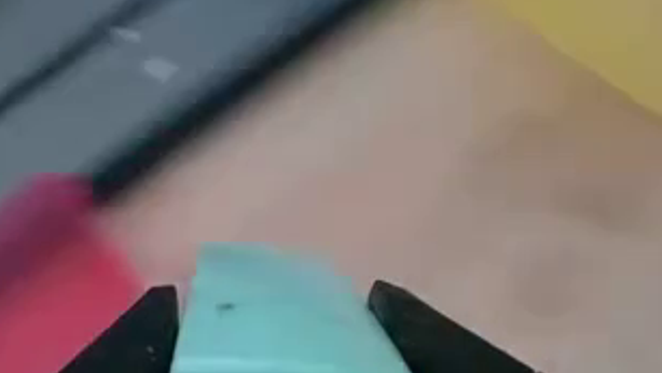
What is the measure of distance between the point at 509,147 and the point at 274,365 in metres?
0.332

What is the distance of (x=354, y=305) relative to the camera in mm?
107

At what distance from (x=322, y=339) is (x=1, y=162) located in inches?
65.76

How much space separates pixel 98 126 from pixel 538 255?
1.366 m

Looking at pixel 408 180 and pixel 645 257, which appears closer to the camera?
pixel 645 257

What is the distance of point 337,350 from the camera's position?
84 mm

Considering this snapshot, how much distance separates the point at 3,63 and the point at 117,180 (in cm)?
154.6

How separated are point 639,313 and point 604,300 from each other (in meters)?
0.014

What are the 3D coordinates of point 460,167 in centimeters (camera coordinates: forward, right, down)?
(39.1, 6.6, -1.0)

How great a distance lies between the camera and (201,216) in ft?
1.313

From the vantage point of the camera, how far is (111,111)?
5.158 feet

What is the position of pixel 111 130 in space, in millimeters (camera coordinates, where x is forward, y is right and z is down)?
(1545, -505, -129)

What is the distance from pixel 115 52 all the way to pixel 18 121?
29.5 cm

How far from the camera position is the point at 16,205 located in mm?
350

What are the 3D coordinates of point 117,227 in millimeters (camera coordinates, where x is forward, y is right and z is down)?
(406, -129, 25)

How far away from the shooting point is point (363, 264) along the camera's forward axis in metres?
0.370

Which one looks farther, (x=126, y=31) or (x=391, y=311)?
(x=126, y=31)

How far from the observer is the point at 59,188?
1.156 ft

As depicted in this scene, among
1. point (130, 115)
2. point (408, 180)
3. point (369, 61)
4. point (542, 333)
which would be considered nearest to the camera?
point (542, 333)

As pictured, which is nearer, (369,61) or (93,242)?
(93,242)

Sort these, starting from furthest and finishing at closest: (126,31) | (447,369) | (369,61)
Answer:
(126,31) → (369,61) → (447,369)

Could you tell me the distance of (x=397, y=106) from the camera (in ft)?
1.368

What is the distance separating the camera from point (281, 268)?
12.6 cm
